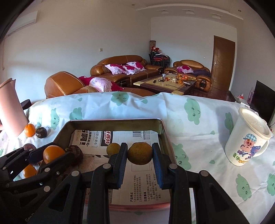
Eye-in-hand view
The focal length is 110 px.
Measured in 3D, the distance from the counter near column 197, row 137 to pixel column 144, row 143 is 6 inches.
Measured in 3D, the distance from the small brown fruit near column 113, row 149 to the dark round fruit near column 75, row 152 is 3 inches.
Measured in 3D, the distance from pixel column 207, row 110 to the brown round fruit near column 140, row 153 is 8 inches.
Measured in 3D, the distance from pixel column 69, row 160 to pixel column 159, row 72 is 137 inches.
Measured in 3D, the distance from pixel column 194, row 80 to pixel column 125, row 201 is 95 inches.
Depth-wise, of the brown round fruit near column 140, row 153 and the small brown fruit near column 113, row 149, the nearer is the brown round fruit.
